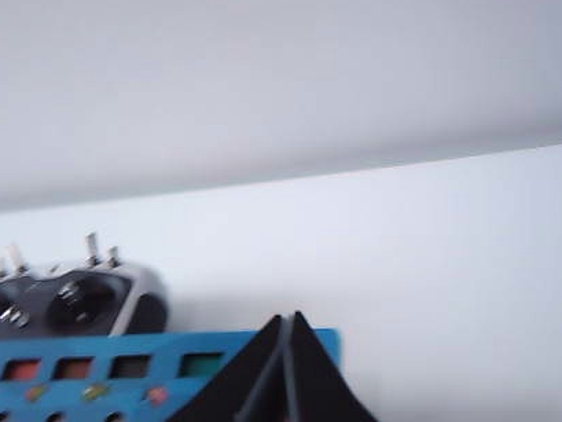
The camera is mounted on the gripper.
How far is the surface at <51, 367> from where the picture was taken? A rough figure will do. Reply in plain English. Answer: Somewhere near 382 millimetres.
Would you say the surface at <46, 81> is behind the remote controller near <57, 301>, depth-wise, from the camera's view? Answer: Yep.
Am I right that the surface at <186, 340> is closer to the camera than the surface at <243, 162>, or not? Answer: Yep.
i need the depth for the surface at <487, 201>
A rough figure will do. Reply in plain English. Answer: It's roughly 477 millimetres from the lens.
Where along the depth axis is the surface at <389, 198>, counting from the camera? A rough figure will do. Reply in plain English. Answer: Looks like 523 millimetres.
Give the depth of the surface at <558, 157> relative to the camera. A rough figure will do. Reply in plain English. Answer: 492 millimetres.
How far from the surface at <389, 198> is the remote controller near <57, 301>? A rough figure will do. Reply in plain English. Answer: Around 268 millimetres, point to point.
